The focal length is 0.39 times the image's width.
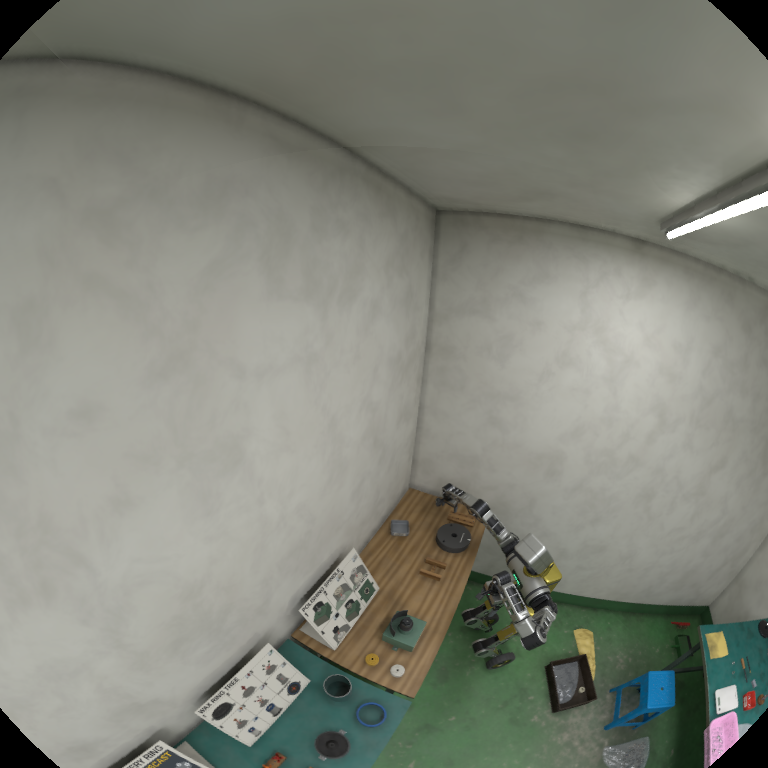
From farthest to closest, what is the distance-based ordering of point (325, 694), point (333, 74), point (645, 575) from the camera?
1. point (645, 575)
2. point (325, 694)
3. point (333, 74)

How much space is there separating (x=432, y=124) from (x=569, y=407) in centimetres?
151.9

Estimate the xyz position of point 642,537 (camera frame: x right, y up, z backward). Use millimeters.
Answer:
(1815, -1078, -1377)

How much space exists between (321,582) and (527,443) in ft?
4.493

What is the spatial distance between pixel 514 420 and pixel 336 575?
1.267 meters

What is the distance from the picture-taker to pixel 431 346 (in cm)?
176.9

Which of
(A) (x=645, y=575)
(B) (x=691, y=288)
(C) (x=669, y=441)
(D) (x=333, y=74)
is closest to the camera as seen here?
(D) (x=333, y=74)

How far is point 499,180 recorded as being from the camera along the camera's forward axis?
883 millimetres

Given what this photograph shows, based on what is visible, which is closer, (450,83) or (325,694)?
(450,83)

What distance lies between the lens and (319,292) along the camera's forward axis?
2.725 ft

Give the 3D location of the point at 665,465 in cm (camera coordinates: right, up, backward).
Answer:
(172.1, -49.8, -123.5)

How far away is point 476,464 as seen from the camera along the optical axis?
6.057 ft

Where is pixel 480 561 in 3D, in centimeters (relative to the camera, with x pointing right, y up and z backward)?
(77.2, -141.9, -205.2)

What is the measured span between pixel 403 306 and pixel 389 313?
5.81 inches

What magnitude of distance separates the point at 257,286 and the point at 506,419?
4.984 ft

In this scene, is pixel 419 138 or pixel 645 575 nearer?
pixel 419 138

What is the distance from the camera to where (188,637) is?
517 millimetres

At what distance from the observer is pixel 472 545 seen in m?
1.593

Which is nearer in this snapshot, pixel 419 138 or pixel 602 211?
pixel 419 138

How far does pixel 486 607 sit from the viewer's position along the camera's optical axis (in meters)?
1.425

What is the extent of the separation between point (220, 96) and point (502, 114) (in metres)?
0.603

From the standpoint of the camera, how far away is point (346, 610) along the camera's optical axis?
108.9 cm

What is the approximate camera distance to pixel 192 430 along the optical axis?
543 mm
